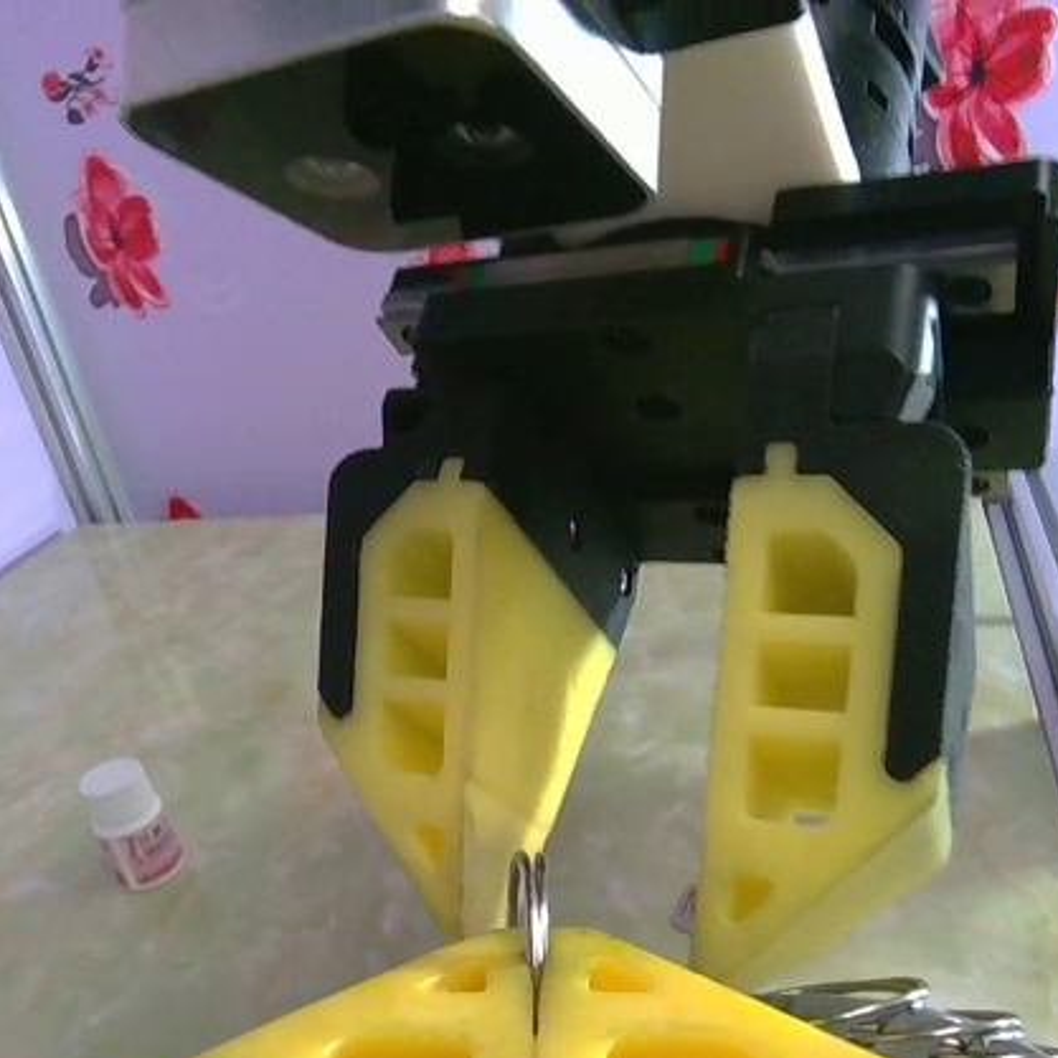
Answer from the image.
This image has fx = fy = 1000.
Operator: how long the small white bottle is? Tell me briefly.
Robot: around 5.7 centimetres
